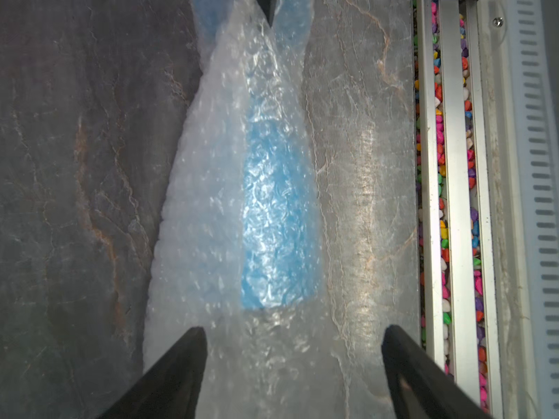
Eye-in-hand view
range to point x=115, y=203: 202 mm
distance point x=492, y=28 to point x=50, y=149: 428 mm
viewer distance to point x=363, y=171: 207 mm
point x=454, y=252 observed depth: 203 mm
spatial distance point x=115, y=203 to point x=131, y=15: 165 mm
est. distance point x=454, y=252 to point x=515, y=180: 87 mm
